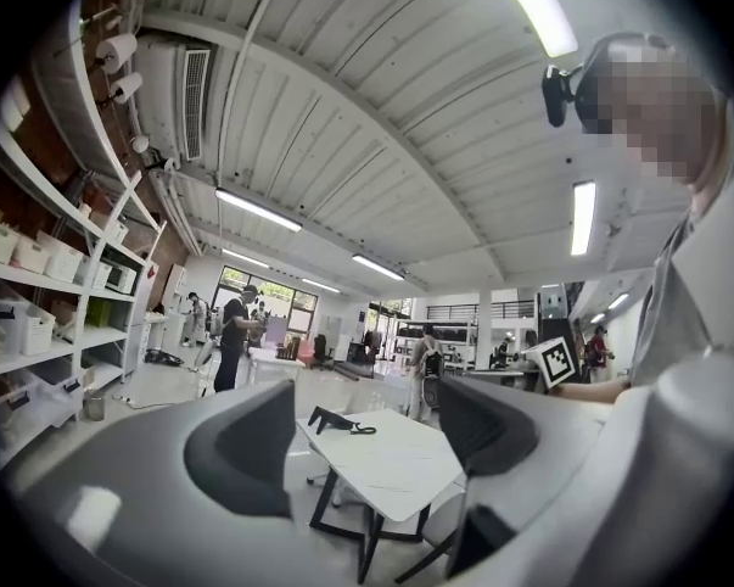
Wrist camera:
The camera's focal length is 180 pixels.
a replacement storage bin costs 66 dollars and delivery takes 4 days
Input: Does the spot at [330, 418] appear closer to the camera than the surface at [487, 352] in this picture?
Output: yes
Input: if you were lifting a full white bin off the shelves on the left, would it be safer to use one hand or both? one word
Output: both
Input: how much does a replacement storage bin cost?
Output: 66 dollars
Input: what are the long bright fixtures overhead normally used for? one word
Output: lighting
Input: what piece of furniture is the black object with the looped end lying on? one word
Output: table
